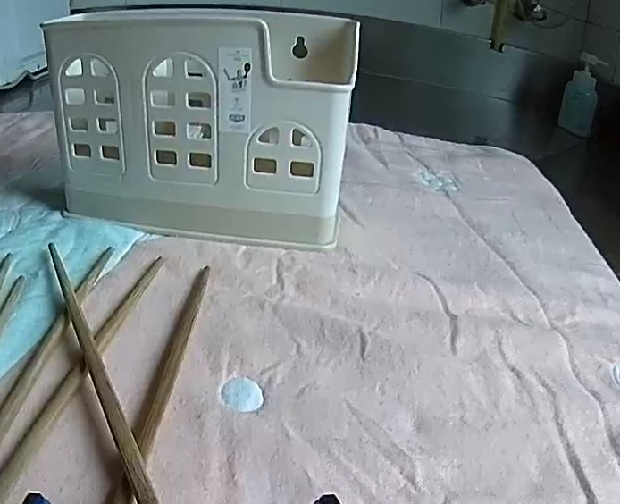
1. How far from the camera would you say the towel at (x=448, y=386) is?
around 25.7 cm
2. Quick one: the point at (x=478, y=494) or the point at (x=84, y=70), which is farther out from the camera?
the point at (x=84, y=70)
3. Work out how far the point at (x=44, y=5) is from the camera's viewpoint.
around 90.1 cm
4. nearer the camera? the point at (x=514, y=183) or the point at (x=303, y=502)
the point at (x=303, y=502)
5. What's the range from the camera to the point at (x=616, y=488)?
around 21.3 cm
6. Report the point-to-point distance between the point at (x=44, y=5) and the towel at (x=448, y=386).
around 101.0 cm
